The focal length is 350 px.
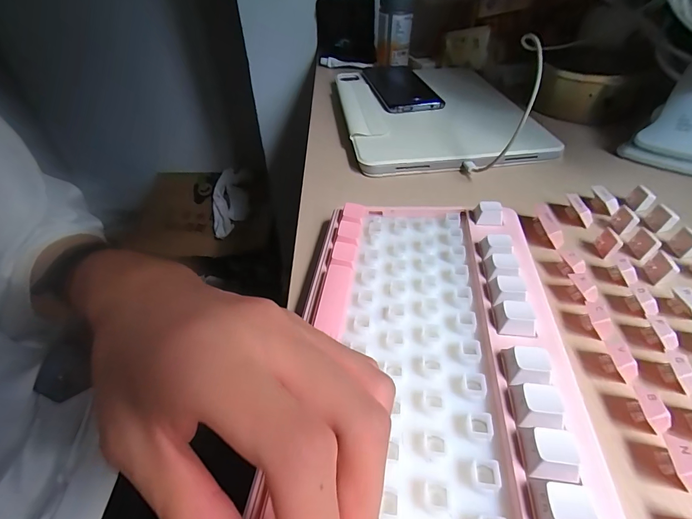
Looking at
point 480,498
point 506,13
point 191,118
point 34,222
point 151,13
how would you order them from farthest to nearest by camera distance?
1. point 191,118
2. point 151,13
3. point 506,13
4. point 34,222
5. point 480,498

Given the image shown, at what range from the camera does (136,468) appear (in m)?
0.110

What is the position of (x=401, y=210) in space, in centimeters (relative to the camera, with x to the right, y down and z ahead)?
(4.3, -3.8, 27.1)

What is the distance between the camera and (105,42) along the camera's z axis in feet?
3.772

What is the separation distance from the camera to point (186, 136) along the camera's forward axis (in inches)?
54.10

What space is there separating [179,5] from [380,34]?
0.714m

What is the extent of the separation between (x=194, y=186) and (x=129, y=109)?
481 mm

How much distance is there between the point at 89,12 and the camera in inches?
42.82

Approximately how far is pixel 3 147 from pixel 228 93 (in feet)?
3.411

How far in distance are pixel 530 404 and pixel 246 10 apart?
0.956 m

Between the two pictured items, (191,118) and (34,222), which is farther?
(191,118)

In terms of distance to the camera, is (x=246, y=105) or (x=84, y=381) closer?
(x=84, y=381)

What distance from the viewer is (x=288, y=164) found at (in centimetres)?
113.1

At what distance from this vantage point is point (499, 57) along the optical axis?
51.1 cm

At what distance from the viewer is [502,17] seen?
52.4 centimetres

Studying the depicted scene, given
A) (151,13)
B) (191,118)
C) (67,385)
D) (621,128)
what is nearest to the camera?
(67,385)

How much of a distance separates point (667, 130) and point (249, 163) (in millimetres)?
1314

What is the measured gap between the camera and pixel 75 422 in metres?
0.309

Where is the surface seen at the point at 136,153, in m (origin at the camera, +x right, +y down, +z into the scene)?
(-0.875, -0.442, 1.455)

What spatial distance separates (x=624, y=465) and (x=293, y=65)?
2.951ft

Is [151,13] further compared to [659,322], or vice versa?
[151,13]

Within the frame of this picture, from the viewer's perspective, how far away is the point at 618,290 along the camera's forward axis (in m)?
0.239

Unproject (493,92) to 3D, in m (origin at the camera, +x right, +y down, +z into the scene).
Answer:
(0.197, -0.223, 0.466)
